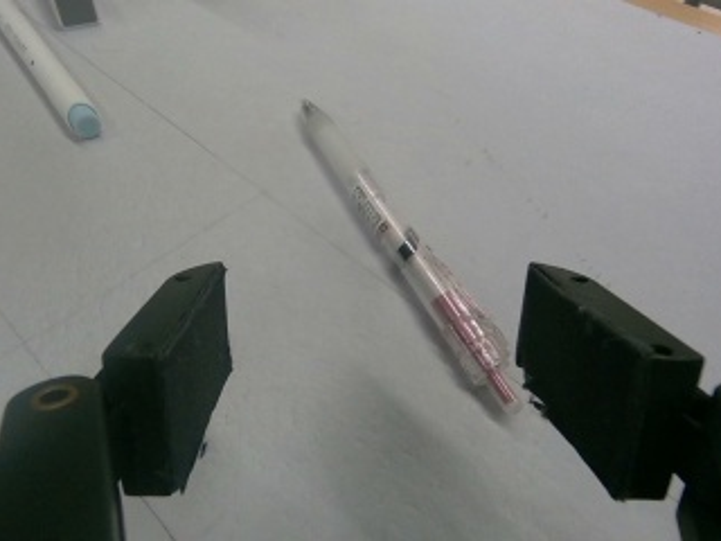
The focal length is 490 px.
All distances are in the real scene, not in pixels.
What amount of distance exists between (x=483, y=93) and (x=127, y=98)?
16.8 centimetres

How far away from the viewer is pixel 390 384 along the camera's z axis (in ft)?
0.47

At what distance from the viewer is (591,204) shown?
0.20 m

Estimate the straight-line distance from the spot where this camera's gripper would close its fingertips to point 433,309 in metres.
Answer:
0.05

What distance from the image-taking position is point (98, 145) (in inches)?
7.43

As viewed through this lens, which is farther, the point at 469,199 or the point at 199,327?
the point at 469,199

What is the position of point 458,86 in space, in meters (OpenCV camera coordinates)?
(0.048, -0.091, 0.246)

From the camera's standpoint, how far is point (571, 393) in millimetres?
84

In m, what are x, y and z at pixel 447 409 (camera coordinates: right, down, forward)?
(0.024, 0.039, 0.141)

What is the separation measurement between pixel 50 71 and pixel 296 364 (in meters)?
0.17

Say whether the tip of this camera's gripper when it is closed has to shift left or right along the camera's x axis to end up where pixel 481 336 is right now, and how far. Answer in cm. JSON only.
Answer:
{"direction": "right", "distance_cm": 3.3}

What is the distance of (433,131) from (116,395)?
186 mm

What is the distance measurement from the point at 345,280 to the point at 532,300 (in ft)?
0.26

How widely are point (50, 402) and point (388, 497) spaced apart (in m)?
0.09

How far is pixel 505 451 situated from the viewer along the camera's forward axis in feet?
0.45

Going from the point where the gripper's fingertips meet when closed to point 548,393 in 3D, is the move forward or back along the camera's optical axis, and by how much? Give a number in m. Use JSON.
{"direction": "back", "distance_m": 0.022}

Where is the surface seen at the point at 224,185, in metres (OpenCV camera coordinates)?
(-0.052, -0.032, 0.184)

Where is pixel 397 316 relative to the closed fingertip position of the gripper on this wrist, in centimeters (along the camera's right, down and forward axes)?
(1.0, 0.8, 4.5)

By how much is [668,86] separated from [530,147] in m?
0.11

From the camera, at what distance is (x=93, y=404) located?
0.200 feet

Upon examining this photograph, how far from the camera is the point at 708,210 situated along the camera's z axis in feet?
0.69

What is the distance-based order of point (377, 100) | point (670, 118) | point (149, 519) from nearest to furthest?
point (149, 519)
point (377, 100)
point (670, 118)

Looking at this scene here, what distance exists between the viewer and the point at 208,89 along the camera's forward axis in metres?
0.22

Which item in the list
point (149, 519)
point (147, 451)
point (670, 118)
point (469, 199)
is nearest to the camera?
point (147, 451)

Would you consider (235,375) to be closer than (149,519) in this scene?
No

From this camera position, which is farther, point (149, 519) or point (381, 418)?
point (381, 418)

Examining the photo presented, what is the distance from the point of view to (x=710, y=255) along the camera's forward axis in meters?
0.20
